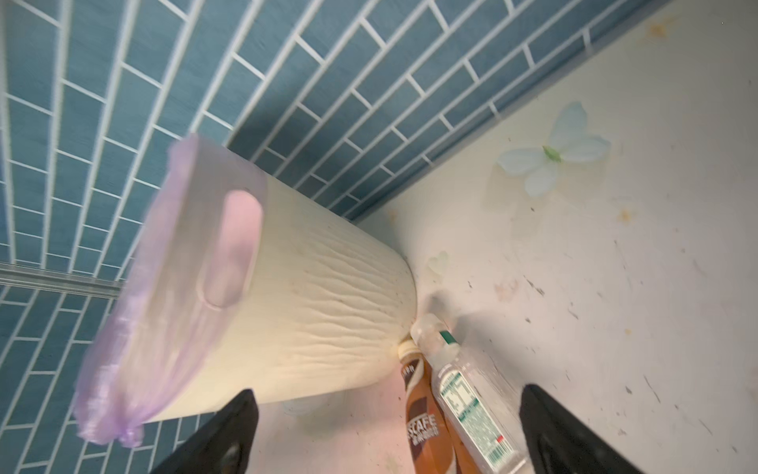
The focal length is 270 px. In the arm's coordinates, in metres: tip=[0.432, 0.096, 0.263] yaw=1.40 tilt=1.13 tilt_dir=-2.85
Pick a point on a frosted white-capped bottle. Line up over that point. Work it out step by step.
Frosted white-capped bottle: at (483, 418)
Going straight down, the gripper lands at: (558, 396)
Offset right in the picture ≈ -0.051 m
Offset up in the picture ≈ -0.017 m
Picture right, in the arm's axes = (cos(yaw), sin(yaw)) = (cos(1.40), sin(1.40)) = (0.170, 0.985)
Picture up, in the arm's axes = (-sin(yaw), cos(yaw)) = (-0.985, 0.170)
Move = offset right × picture right + offset up × picture up = -0.051 × (0.170, 0.985) + (-0.017) × (-0.985, 0.170) = (0.008, -0.053) m
New position = tip + move = (0.432, 0.096) + (0.008, -0.053) = (0.440, 0.043) m
Distance to move = √(0.008² + (-0.053)²) = 0.054 m
Lined up to begin with (within 0.02 m)? 0.054 ≥ 0.02, so no
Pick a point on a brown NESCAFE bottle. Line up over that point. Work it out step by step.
Brown NESCAFE bottle: at (438, 451)
Going straight down, the gripper lands at: (558, 396)
Offset right in the picture ≈ -0.102 m
Offset up in the picture ≈ -0.044 m
Picture right, in the arm's axes = (cos(yaw), sin(yaw)) = (cos(1.40), sin(1.40)) = (0.170, 0.985)
Picture up, in the arm's axes = (-sin(yaw), cos(yaw)) = (-0.985, 0.170)
Move = offset right × picture right + offset up × picture up = -0.102 × (0.170, 0.985) + (-0.044) × (-0.985, 0.170) = (0.026, -0.108) m
New position = tip + move = (0.432, 0.096) + (0.026, -0.108) = (0.458, -0.012) m
Distance to move = √(0.026² + (-0.108)²) = 0.111 m
Lined up to begin with (within 0.02 m)? 0.111 ≥ 0.02, so no
